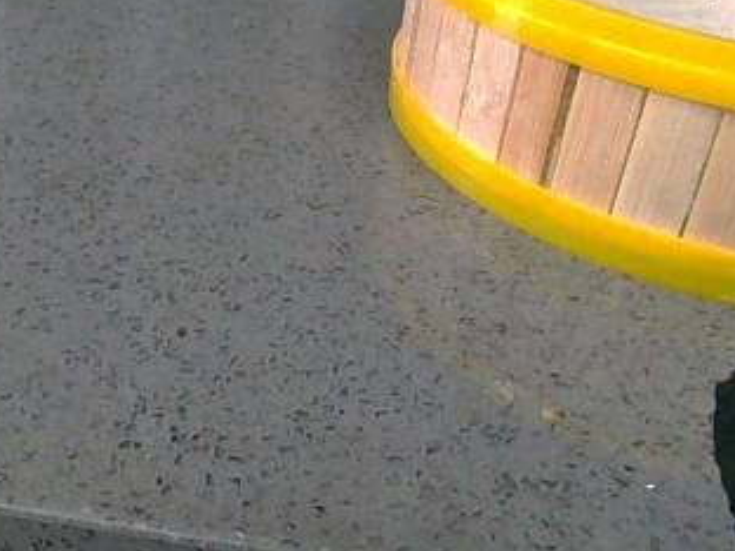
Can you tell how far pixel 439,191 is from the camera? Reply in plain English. The depth is 28.9 centimeters.
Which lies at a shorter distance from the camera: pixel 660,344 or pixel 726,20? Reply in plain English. Pixel 660,344 is in front.
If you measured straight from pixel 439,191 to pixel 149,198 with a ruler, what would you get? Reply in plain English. My estimate is 8.7 centimeters.
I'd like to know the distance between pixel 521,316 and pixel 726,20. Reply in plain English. Just about 18.5 centimeters.
